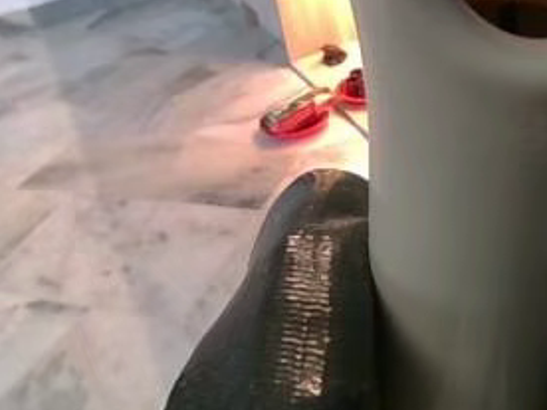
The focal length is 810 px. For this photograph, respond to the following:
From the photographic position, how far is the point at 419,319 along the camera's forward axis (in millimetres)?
71

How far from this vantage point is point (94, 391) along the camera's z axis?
1263mm

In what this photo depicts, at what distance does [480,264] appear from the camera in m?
0.06

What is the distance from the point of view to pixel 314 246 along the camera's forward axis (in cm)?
7.2

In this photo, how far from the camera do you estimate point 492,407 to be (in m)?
0.08

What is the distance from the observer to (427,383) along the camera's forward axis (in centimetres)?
7.6

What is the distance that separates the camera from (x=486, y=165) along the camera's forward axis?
0.06 metres
